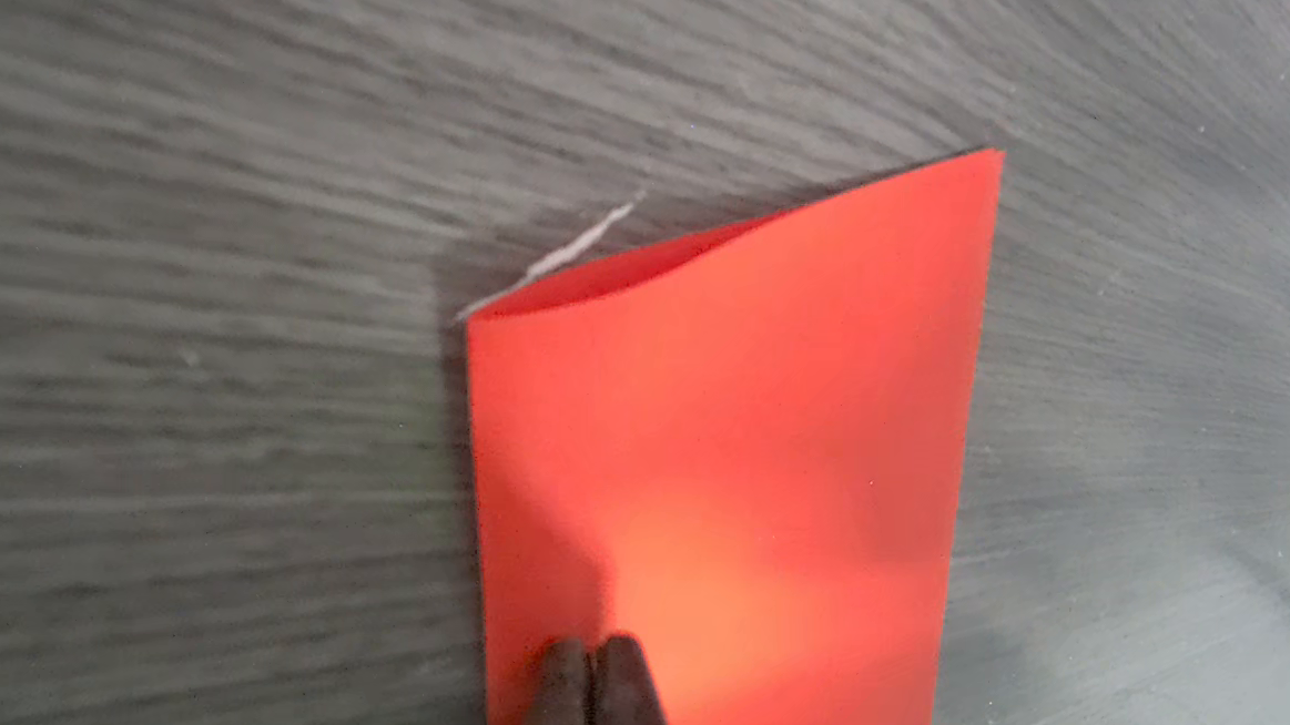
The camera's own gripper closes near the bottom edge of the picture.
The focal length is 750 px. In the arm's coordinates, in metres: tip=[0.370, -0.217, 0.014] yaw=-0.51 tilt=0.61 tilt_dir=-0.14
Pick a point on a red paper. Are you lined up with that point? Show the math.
Red paper: pixel (725, 387)
Spot straight below the gripper: (559, 672)
Offset right in the picture ≈ 0.024 m
Offset up in the picture ≈ 0.034 m
Picture right, in the arm's axes = (cos(yaw), sin(yaw)) = (cos(-0.51), sin(-0.51)) = (0.873, -0.488)
Picture up, in the arm's axes = (-sin(yaw), cos(yaw)) = (0.488, 0.873)
Move = offset right × picture right + offset up × picture up = 0.024 × (0.873, -0.488) + 0.034 × (0.488, 0.873) = (0.038, 0.018) m
New position = tip + move = (0.370, -0.217) + (0.038, 0.018) = (0.408, -0.199) m
Length of the move = √(0.038² + 0.018²) = 0.042 m
Lined up (within 0.02 m)? 0.042 ≥ 0.02, so no
